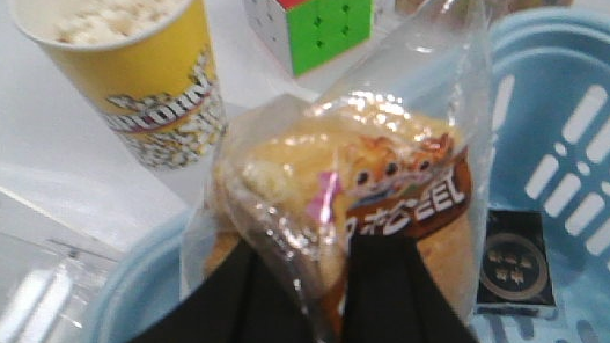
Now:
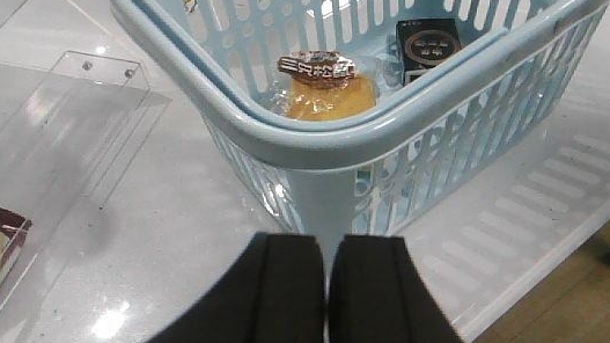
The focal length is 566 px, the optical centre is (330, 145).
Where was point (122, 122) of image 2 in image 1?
hidden
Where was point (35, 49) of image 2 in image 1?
[17, 203]
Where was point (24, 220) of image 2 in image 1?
out of view
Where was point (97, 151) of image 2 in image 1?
out of view
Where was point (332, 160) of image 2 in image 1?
out of view
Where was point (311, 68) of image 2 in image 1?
hidden
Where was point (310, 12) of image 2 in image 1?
hidden
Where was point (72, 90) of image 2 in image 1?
[62, 276]
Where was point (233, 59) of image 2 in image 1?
hidden
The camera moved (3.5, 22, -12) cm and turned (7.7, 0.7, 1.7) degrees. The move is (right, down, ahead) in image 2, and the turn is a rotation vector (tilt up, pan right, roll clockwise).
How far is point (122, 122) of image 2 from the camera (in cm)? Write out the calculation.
Same point in image 1: hidden, so can't triangulate
Depth ≈ 51.6 cm
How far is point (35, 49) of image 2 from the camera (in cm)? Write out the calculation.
Same point in image 1: (17, 203)
Lens distortion: small
Corrected for the turn = (17, 203) rotated by (-7.7, -0.7, -1.7) degrees = (3, 292)
Shift in y = 292 - 49 = 243 px
Pixels from centre = 292 - 145 = 147 px
Depth = (focal length × move down - pixels from centre × move ahead) / shift = (566 × 22 - 147 × (-12)) / 243 = (12452 - (-1764)) / 243 = 14216 / 243 = 58.5 cm
